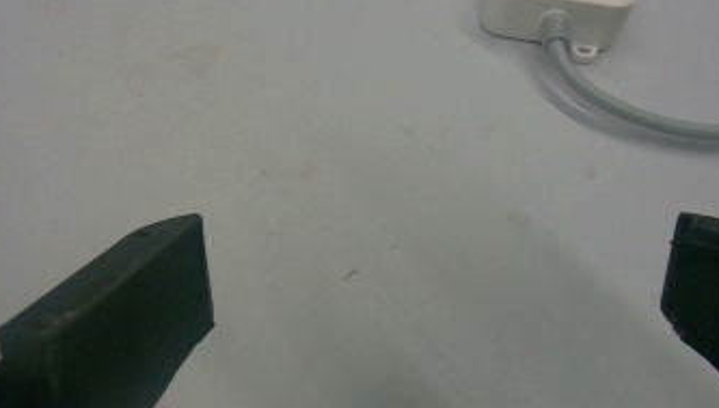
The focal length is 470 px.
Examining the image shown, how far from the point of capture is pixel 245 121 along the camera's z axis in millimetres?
215

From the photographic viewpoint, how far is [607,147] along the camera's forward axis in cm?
20.1

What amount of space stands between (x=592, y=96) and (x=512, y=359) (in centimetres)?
12.2

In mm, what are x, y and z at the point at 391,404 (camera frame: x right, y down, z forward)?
(11, 65, 152)

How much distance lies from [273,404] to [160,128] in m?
0.130

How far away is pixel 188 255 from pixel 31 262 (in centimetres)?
13.5

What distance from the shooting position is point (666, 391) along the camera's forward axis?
15.0 centimetres

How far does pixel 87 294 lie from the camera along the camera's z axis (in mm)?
66

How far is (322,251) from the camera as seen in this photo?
0.181 metres

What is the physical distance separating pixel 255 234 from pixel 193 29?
128 mm

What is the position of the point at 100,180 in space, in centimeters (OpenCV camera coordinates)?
(-10.6, -1.0, 20.1)

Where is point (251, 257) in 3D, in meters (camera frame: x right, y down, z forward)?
(-0.040, 0.020, 0.180)

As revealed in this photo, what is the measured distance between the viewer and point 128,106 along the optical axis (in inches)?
8.71

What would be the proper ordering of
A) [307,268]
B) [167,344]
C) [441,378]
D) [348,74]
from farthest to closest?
[348,74], [307,268], [441,378], [167,344]

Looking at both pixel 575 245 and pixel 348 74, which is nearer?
pixel 575 245

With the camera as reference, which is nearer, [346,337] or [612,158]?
[346,337]

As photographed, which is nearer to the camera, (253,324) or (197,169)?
(253,324)

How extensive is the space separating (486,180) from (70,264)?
16.5 centimetres

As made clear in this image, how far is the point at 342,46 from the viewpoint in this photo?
0.238 m

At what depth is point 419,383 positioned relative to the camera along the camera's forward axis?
0.155m

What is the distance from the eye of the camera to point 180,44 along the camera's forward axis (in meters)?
0.242

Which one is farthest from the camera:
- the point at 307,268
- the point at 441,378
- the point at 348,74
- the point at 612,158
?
the point at 348,74

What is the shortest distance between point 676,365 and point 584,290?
1.51 inches
